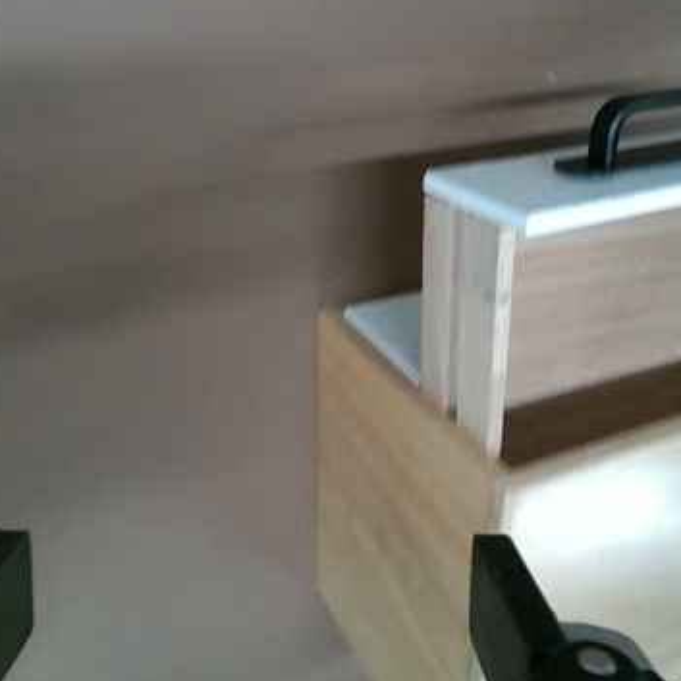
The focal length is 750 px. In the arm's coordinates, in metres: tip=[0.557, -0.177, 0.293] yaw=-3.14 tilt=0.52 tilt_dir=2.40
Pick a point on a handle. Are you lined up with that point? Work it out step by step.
Handle: at (614, 112)
Where the gripper would land: (71, 178)
Offset right in the picture ≈ 0.252 m
Offset up in the picture ≈ 0.036 m
Picture right, in the arm's axes = (cos(yaw), sin(yaw)) = (cos(-3.14), sin(-3.14)) = (-1.000, -0.002)
Picture up, in the arm's axes = (-sin(yaw), cos(yaw)) = (0.002, -1.000)
Move = offset right × picture right + offset up × picture up = 0.252 × (-1.000, -0.002) + 0.036 × (0.002, -1.000) = (-0.252, -0.037) m
Target = tip + move = (0.557, -0.177) + (-0.252, -0.037) = (0.305, -0.214) m
Distance to move = √((-0.252)² + (-0.037)²) = 0.255 m
Lined up (within 0.02 m)? 0.255 ≥ 0.02, so no
